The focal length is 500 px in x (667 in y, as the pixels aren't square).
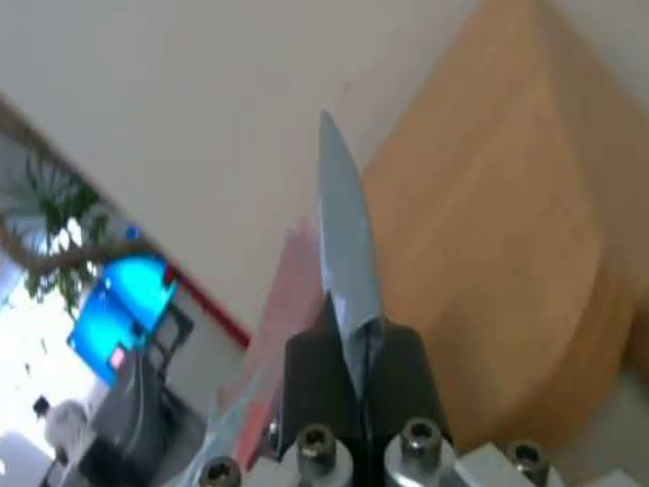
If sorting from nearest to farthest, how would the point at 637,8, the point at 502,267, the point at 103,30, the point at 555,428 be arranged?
the point at 555,428 → the point at 502,267 → the point at 637,8 → the point at 103,30

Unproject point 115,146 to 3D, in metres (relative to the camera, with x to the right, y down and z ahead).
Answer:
(-0.240, -0.084, 0.572)

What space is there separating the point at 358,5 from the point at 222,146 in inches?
7.15

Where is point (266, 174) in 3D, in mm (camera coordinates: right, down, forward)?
(-63, -55, 541)

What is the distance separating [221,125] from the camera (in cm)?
53.2

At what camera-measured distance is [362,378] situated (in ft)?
0.368

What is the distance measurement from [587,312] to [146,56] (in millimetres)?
493

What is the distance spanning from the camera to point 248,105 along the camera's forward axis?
51.6 cm

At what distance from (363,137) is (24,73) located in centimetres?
39.1

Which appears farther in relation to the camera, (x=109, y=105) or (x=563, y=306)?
(x=109, y=105)

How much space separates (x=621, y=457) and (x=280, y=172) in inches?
16.79

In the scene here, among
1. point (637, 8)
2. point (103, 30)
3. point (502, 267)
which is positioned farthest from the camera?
point (103, 30)

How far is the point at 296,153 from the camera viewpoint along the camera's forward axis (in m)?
0.524

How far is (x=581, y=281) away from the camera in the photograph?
5.50 inches

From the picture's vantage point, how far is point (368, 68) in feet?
1.563

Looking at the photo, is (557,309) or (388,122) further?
(388,122)

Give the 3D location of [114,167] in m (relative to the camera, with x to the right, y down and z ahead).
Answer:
(-0.247, -0.067, 0.585)

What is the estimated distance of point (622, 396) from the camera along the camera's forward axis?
0.141m

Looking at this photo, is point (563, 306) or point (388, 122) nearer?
point (563, 306)

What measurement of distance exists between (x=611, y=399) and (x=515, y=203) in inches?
2.80

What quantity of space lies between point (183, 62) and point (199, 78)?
0.067 feet

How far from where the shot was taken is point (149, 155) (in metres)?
0.566

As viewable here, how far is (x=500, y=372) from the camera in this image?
0.472 feet
